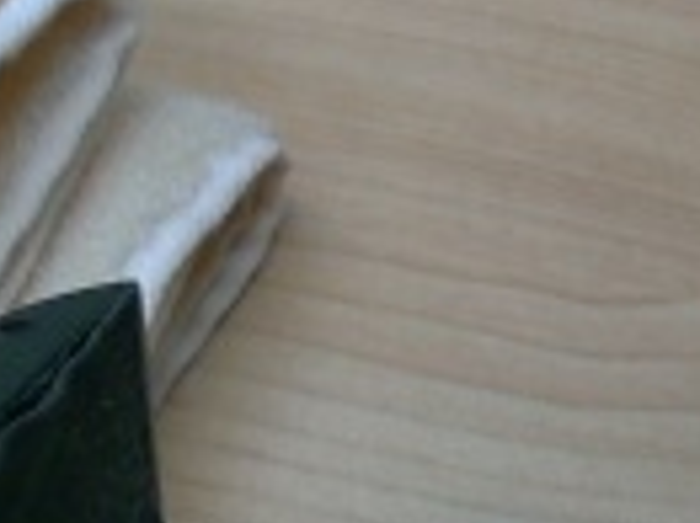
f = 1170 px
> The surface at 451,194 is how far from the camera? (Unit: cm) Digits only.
19.2
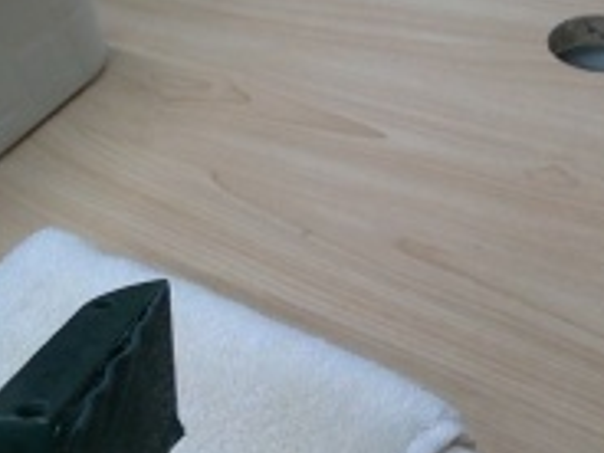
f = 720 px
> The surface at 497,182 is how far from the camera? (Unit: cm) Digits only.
27.8
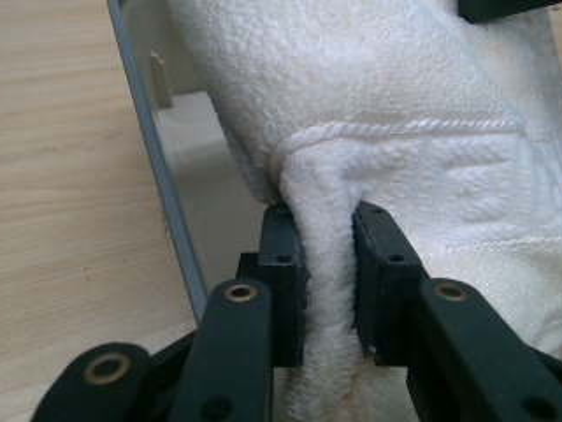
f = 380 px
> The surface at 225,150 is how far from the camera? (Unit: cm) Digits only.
25.1
